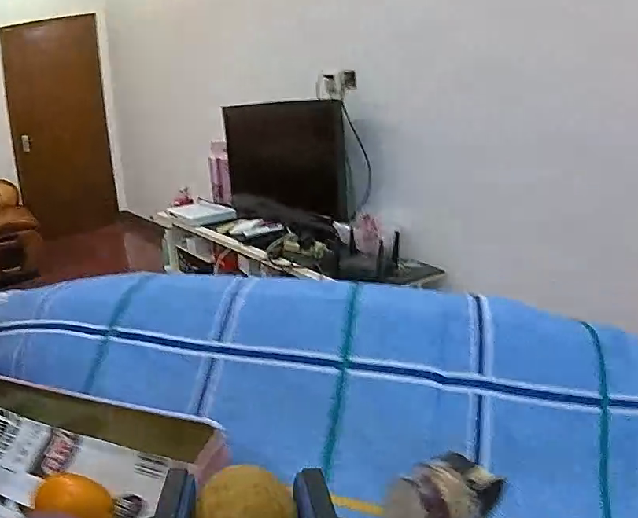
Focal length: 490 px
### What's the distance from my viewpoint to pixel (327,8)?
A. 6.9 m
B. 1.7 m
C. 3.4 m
B

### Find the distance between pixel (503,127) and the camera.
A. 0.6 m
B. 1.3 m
B

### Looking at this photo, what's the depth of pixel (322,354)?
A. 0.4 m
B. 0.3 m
B

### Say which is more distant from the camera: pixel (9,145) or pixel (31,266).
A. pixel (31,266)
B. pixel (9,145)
B

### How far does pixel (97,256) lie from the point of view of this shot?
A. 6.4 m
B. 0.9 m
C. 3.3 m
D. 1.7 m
C

